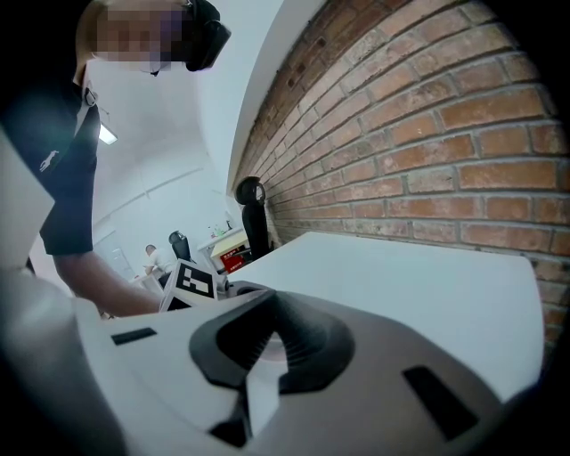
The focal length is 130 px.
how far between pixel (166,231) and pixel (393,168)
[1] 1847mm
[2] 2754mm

2

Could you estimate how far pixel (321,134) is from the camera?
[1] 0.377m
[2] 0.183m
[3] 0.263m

1

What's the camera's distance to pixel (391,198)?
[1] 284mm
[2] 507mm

1

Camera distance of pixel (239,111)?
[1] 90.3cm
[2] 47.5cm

2

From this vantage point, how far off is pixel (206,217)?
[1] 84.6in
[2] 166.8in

1

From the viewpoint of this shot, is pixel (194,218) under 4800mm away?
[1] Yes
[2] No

1

